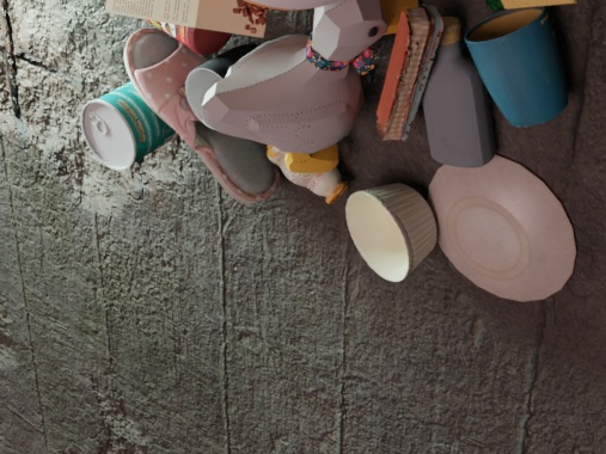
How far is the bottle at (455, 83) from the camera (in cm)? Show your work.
Endpoints: (443, 16), (467, 167)
Real size ≈ 16.5 cm
Apparent size = √((467 − 443)² + (167 − 16)²) = 153 px
Focal length ≈ 1100 px
Depth = focal length × real size / apparent size = 1100 × 16.5 / 153 = 118.6 cm
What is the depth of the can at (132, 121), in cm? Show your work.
Endpoints: (96, 98), (141, 161)
Real size ≈ 10.3 cm
Apparent size = √((141 − 96)² + (161 − 98)²) = 77 px
Depth = focal length × real size / apparent size = 1100 × 10.3 / 77 = 147.1 cm
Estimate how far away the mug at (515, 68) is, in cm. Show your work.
Endpoints: (500, 11), (544, 123)
Real size ≈ 12.1 cm
Apparent size = √((544 − 500)² + (123 − 11)²) = 120 px
Depth = focal length × real size / apparent size = 1100 × 12.1 / 120 = 110.9 cm
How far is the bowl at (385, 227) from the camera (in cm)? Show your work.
Endpoints: (390, 183), (390, 282)
Real size ≈ 11.6 cm
Apparent size = 282 − 183 = 99 px
Depth = focal length × real size / apparent size = 1100 × 11.6 / 99 = 128.9 cm
